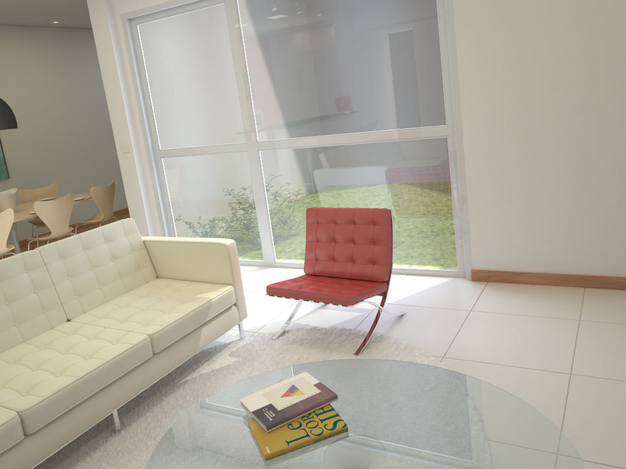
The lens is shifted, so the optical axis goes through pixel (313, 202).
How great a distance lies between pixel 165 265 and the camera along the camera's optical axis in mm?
4025

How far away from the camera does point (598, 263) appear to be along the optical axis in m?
3.93

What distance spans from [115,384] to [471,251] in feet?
9.26

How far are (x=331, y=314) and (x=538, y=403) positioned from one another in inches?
67.9

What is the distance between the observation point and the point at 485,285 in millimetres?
4291

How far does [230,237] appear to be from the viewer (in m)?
5.67

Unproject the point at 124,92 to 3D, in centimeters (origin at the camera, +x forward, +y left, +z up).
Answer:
(575, 200, 117)

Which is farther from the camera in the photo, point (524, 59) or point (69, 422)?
point (524, 59)

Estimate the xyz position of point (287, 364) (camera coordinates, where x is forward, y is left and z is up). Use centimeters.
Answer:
(342, 16, -103)

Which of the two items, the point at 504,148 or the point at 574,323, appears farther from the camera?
the point at 504,148

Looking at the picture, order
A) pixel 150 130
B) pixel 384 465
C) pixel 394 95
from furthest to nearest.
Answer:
pixel 150 130 > pixel 394 95 > pixel 384 465

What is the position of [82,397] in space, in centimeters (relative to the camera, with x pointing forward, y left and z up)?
(267, 114, -97)

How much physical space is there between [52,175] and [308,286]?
20.6 ft

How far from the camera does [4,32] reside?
7.80 metres

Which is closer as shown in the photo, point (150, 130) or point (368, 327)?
point (368, 327)

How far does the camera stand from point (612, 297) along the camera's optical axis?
3788mm

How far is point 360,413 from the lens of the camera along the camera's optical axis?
2.13 meters

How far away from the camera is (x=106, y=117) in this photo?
30.6 ft

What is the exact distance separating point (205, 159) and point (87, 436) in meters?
3.17

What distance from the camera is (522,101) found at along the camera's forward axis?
12.9 ft

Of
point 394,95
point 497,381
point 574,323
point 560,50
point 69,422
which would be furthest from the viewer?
point 394,95

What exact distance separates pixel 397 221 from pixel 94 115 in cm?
644

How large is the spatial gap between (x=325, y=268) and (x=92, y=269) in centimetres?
162
